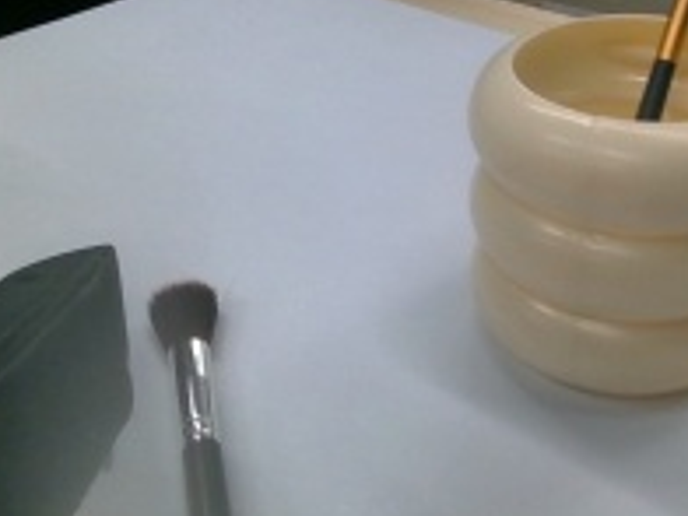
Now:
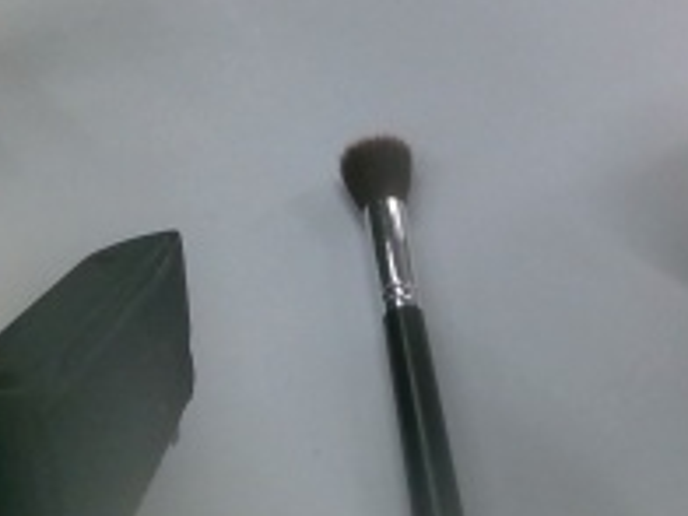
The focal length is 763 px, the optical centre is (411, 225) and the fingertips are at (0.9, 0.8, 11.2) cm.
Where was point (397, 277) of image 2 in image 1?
[197, 413]
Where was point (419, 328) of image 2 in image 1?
[215, 459]
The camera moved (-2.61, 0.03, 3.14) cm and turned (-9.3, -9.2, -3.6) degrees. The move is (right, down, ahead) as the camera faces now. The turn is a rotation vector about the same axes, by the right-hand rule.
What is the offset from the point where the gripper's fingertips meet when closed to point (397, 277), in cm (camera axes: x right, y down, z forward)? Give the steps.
Match in image 1: (197, 413)
Lens distortion: small
Without the rotation = (197, 413) rotated by (9.3, 9.2, 3.6) degrees = (321, 272)
Disparity in x = 321 - 397 = -76 px
Pixels from centre = 321 - 411 = -90 px
Depth = (focal length · move right - pixels from centre · move ahead) / disparity = (763 · (-2.61) - (-90) · 3.14) / (-76) = (-1991.43 - (-282.6)) / (-76) = -1708.83 / (-76) = 22.5 cm
Right of the camera = (x - centre x) · depth / focal length = (397 - 411) · 22.5 / 763 = -0.4 cm
Down from the camera = (y - centre y) · depth / focal length = (277 - 225) · 22.5 / 763 = 1.5 cm
From the fingertips = (right, down, depth) - fingertips = (-0.4, 1.5, 22.5) - (0.9, 0.8, 11.2) = (-1.3, 0.7, 11.3) cm
Would closing now pinch that exact spot? no
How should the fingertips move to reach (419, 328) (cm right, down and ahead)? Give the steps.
Match in image 1: (215, 459)
Lens distortion: small
Without the rotation = (215, 459) rotated by (9.3, 9.2, 3.6) degrees = (336, 316)
Disparity in x = 336 - 419 = -83 px
Pixels from centre = 336 - 411 = -75 px
Depth = (focal length · move right - pixels from centre · move ahead) / disparity = (763 · (-2.61) - (-75) · 3.14) / (-83) = (-1991.43 - (-235.5)) / (-83) = -1755.93 / (-83) = 21.2 cm
Right of the camera = (x - centre x) · depth / focal length = (419 - 411) · 21.2 / 763 = 0.2 cm
Down from the camera = (y - centre y) · depth / focal length = (328 - 225) · 21.2 / 763 = 2.9 cm
From the fingertips = (right, down, depth) - fingertips = (0.2, 2.9, 21.2) - (0.9, 0.8, 11.2) = (-0.7, 2.1, 10.0) cm
Would closing now pinch that exact spot? no
